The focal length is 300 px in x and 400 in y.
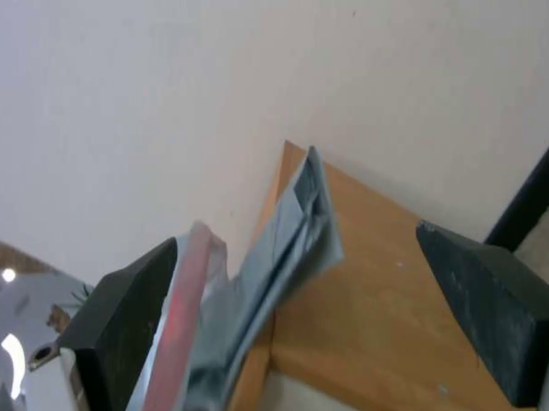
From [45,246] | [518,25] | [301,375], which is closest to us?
[301,375]

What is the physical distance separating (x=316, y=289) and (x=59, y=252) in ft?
1.962

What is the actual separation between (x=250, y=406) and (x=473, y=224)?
521 millimetres

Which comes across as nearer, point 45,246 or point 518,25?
point 518,25

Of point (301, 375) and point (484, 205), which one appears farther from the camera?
point (484, 205)

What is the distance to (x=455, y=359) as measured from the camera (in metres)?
0.283

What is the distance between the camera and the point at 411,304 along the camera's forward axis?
0.315m

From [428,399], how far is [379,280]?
0.342 ft

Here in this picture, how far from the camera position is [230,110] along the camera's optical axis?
495 millimetres

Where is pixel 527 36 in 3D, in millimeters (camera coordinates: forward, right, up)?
(434, 372, 187)

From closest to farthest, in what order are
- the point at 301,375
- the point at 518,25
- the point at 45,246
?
the point at 301,375 → the point at 518,25 → the point at 45,246

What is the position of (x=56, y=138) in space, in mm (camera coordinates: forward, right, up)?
(527, -391, 90)

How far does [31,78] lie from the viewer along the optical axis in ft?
1.610

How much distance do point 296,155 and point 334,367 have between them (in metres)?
0.309

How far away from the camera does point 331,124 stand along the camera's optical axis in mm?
492

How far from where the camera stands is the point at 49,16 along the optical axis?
0.458m

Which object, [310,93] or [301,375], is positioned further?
[310,93]

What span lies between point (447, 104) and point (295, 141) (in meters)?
0.246

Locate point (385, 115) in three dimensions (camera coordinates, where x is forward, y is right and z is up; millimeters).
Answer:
(483, 181, 110)

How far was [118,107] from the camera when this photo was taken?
1.650 feet

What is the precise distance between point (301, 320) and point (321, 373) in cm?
3.4

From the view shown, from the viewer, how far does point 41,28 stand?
46.5 centimetres

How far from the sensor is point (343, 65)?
462 millimetres
